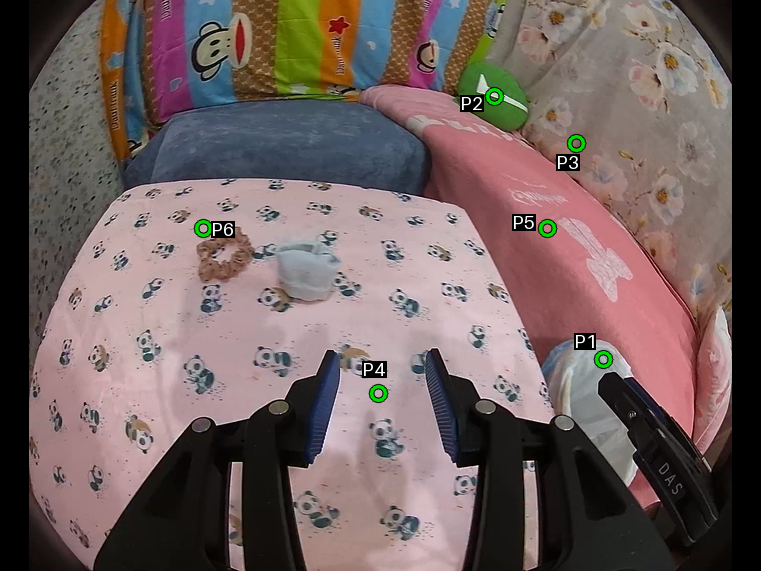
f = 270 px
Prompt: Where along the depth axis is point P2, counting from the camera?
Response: Point P2 sits about 898 mm away.

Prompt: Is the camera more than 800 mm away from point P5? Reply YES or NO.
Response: NO

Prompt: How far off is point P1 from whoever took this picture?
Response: Roughly 337 mm from the viewpoint.

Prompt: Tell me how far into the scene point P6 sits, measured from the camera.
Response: I'd estimate 300 mm.

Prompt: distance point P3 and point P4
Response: roughly 1208 mm

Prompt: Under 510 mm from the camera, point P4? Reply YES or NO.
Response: YES

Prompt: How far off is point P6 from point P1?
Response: Estimated: 654 mm.

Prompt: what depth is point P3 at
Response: I'd say 793 mm.

